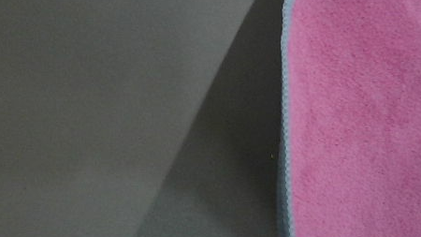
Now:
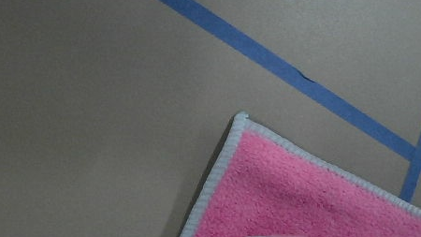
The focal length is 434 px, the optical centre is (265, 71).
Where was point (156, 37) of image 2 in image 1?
out of view
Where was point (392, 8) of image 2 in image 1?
out of view
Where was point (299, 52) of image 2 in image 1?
out of view
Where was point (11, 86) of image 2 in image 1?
out of view
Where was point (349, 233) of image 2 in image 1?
out of view
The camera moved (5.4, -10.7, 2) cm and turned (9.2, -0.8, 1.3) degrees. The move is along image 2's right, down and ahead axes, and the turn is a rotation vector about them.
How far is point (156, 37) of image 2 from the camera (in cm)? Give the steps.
Same point in image 1: out of view, so can't triangulate
Estimated depth: about 21.3 cm
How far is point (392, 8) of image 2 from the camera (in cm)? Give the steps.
Same point in image 1: out of view, so can't triangulate
Estimated depth: about 28.1 cm
